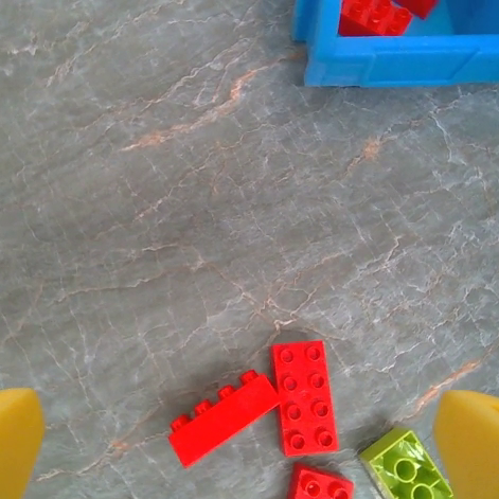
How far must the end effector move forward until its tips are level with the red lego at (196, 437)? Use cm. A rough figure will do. 9 centimeters
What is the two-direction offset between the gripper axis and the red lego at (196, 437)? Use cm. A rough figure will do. 2 centimeters to the left and 12 centimeters down
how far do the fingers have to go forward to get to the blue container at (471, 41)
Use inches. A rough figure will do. 10 inches
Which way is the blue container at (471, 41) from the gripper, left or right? right
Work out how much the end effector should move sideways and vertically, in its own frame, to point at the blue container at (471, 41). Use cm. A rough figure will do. 16 centimeters to the right and 8 centimeters up
